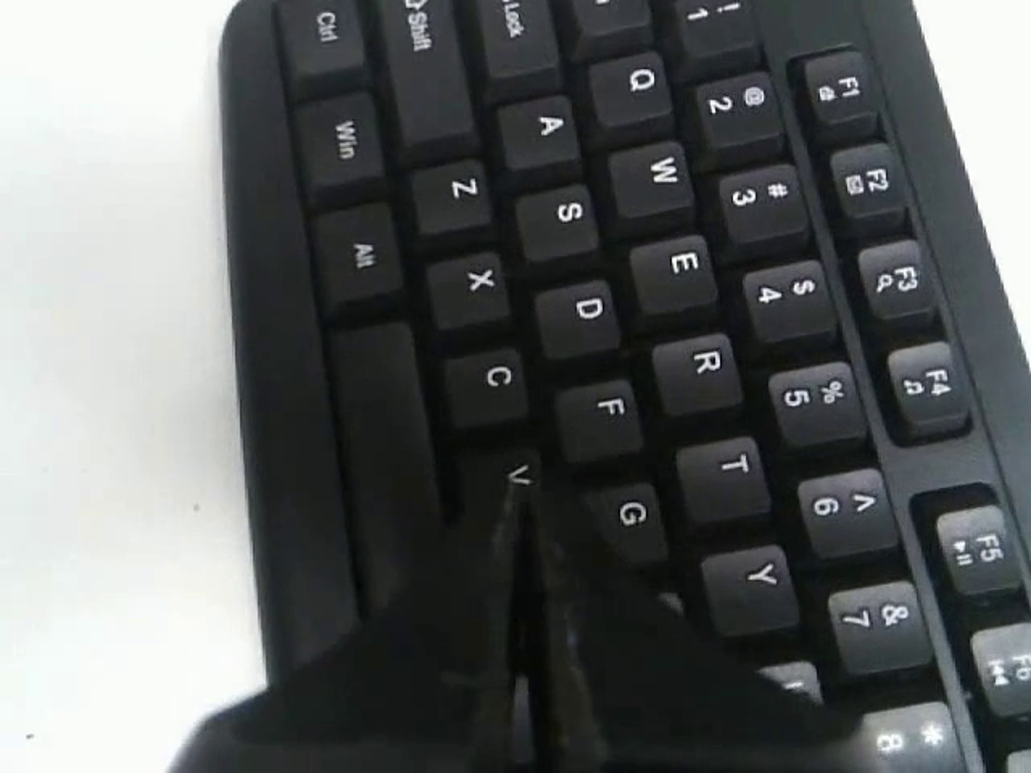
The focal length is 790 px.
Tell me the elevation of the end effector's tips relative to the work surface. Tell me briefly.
The tips are 3.9 centimeters up.
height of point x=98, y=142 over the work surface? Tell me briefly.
Its height is 0.0 centimeters.
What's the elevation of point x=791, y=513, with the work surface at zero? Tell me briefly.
Its height is 2.0 centimeters.
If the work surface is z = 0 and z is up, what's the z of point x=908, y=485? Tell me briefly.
It's 1.8 centimeters up.
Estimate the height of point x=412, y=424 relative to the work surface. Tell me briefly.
It's 1.9 centimeters up.
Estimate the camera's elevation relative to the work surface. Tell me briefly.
The camera is at 16.3 centimeters.
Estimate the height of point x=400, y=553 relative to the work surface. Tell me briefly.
Its height is 1.8 centimeters.
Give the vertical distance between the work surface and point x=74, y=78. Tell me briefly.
Its height is 0.0 centimeters.
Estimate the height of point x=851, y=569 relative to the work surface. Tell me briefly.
It's 1.9 centimeters up.
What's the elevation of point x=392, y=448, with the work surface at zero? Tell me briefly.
It's 1.8 centimeters up.
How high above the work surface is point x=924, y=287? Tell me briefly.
Its height is 2.0 centimeters.
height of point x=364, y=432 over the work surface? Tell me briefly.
It's 1.8 centimeters up.
